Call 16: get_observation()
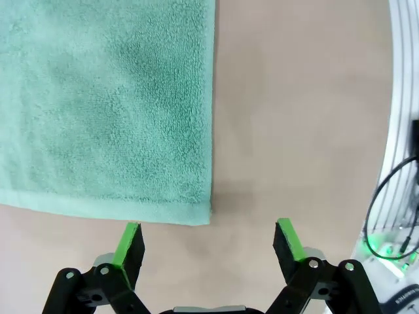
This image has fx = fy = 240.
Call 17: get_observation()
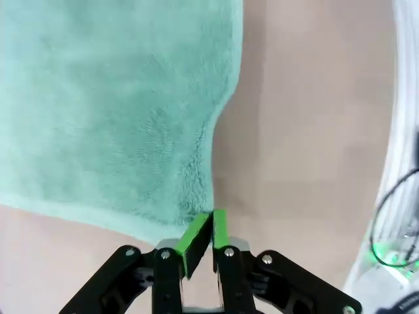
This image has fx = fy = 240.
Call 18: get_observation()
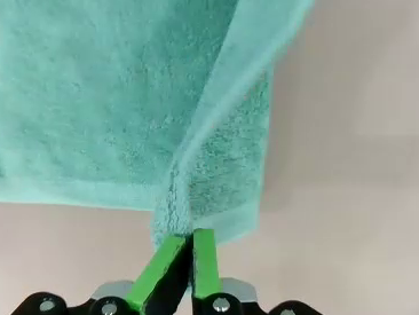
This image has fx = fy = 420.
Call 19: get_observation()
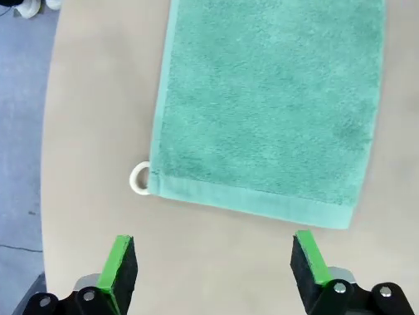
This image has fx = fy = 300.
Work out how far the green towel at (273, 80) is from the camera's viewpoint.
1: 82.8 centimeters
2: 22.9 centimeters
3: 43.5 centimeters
2: 22.9 centimeters
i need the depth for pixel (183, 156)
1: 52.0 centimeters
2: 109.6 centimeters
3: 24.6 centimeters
3: 24.6 centimeters
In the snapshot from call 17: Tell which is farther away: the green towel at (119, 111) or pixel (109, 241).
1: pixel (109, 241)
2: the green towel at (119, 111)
1: pixel (109, 241)
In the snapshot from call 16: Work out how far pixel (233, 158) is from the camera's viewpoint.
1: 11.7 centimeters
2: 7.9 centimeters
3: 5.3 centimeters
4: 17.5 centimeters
4: 17.5 centimeters
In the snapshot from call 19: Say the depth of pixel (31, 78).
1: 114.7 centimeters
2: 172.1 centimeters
1: 114.7 centimeters
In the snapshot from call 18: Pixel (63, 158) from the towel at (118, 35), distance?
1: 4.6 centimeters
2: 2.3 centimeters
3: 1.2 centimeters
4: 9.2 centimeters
4: 9.2 centimeters
